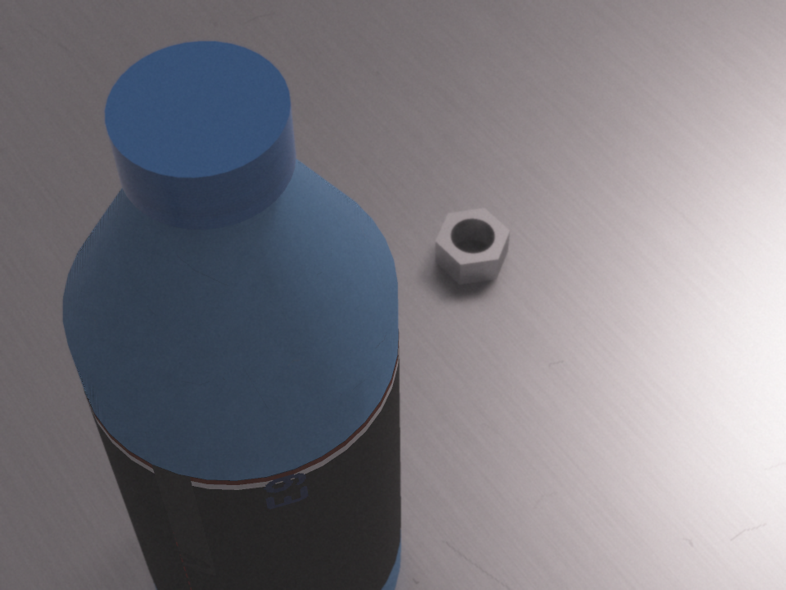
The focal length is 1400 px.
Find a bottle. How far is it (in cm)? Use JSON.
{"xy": [238, 338], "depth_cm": 24.0}
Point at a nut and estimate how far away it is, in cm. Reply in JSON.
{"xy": [472, 229], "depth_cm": 41.5}
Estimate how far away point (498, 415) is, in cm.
38.4
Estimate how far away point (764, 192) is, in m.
0.43
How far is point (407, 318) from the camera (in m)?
0.40
